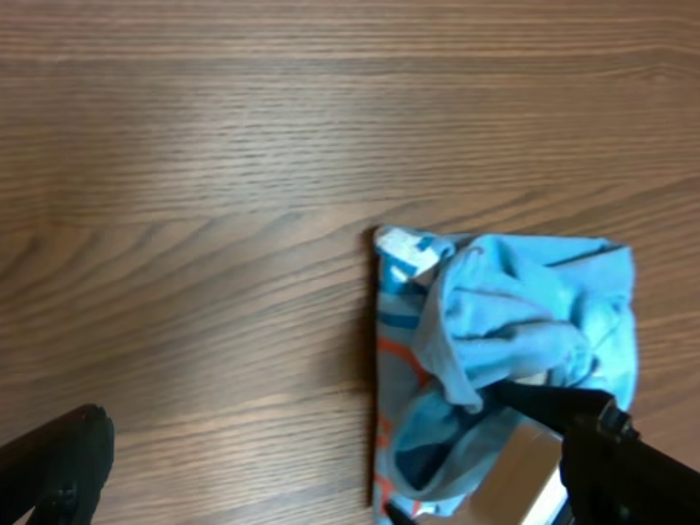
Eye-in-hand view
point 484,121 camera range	13.1 inches.
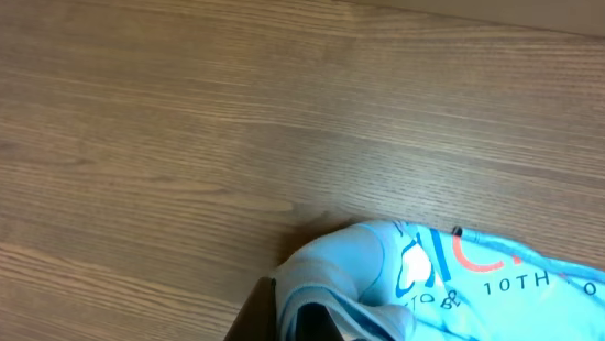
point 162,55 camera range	17.5 inches.
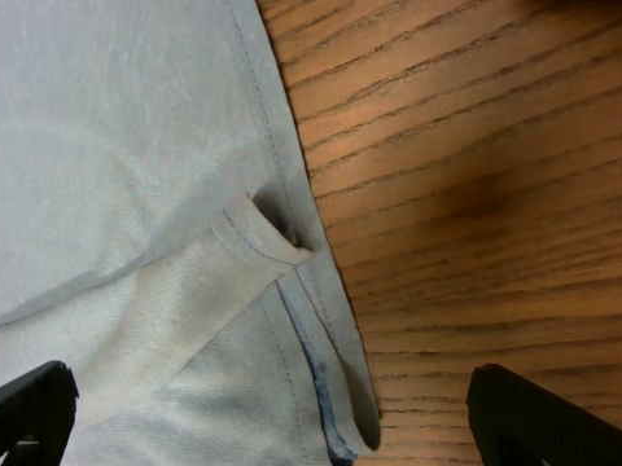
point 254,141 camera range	6.0 inches.
